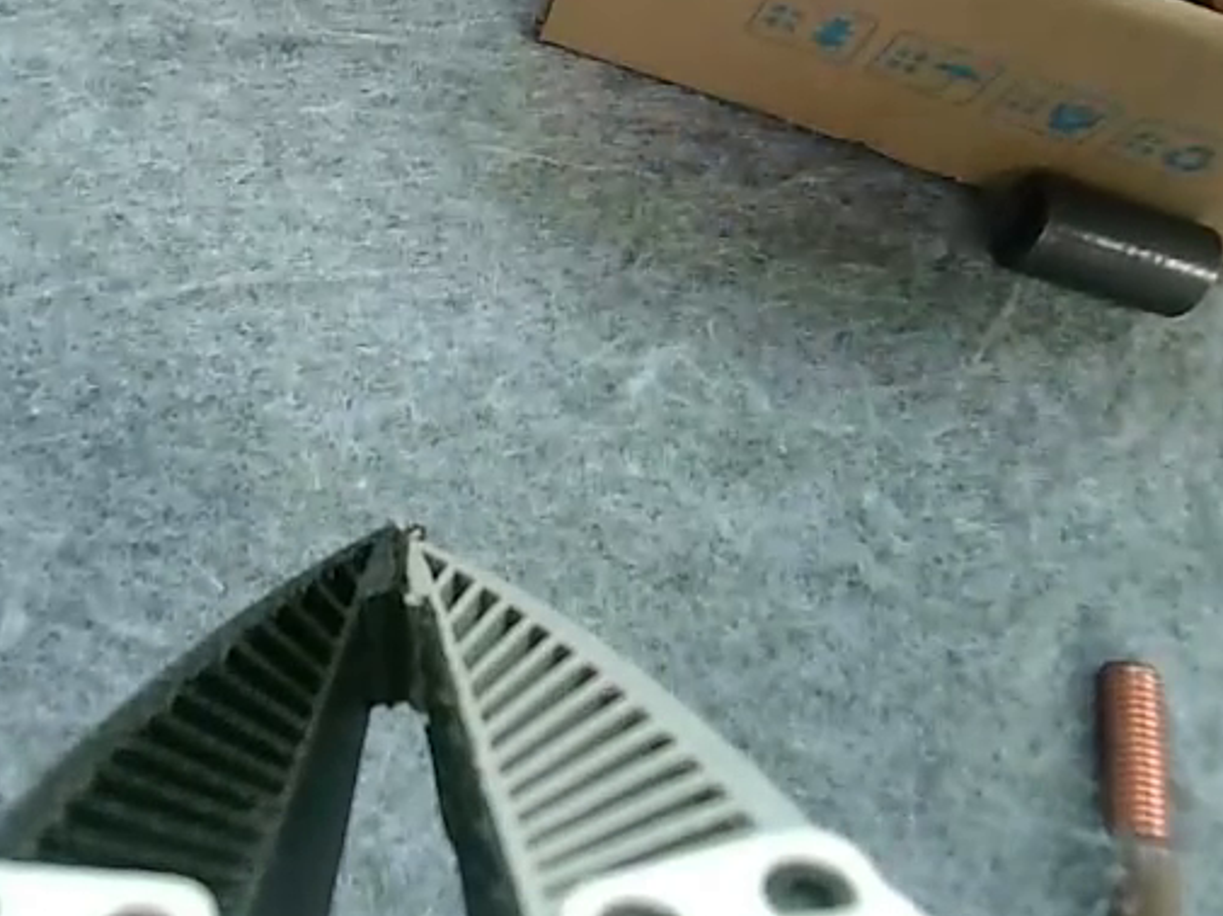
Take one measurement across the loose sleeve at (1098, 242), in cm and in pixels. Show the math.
Physical size ≈ 1.7 cm
Opposite edges: (1082, 292), (1114, 195)
Size in the image = √((1114 − 1082)² + (292 − 195)²) = 102 px
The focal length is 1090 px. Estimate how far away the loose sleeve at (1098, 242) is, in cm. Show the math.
Depth = focal length × physical size / size in the image = 1090 × 1.7 / 102 = 18.2 cm
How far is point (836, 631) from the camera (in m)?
0.177
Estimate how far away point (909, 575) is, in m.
0.182
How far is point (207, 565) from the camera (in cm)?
16.7
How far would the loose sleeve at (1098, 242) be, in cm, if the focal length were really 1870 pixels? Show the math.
Depth = focal length × physical size / size in the image = 1870 × 1.7 / 102 = 31.2 cm
